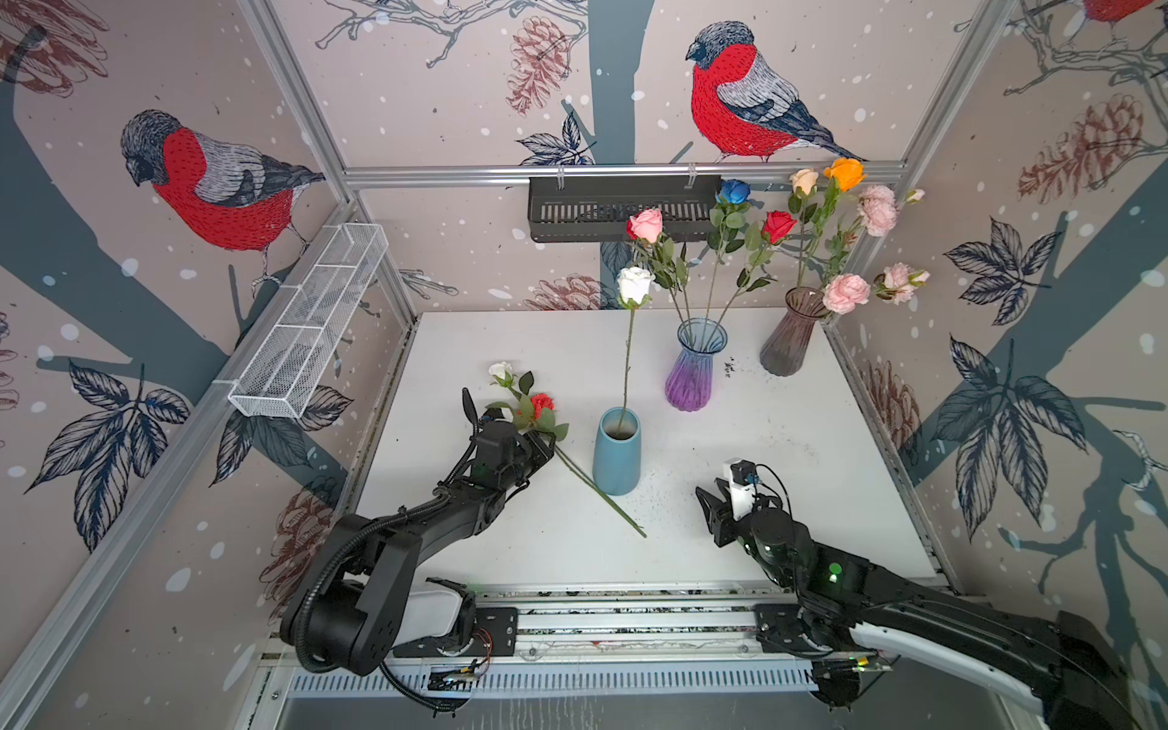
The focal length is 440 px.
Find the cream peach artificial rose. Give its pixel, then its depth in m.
(805, 180), 0.901 m
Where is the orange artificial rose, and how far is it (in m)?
(847, 173), 0.885 m
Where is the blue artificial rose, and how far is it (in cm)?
(730, 213), 85.4 cm
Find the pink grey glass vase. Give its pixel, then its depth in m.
(783, 351), 1.072 m
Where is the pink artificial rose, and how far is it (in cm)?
(671, 273), 86.7 cm
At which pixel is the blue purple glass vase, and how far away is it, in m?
(690, 379), 1.098 m
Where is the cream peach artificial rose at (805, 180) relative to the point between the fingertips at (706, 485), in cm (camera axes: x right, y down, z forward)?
22.3, -59.4, 9.0
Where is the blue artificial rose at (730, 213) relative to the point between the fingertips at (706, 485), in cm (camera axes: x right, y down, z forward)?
5.7, -51.2, 4.4
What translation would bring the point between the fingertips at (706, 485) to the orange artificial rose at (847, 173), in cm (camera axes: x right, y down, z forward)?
30.1, -60.2, 7.5
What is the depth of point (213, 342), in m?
0.666
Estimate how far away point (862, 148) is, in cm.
93.6
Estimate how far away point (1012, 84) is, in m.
0.724
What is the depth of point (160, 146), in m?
0.594
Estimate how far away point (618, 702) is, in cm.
68.4
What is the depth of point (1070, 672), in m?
0.445
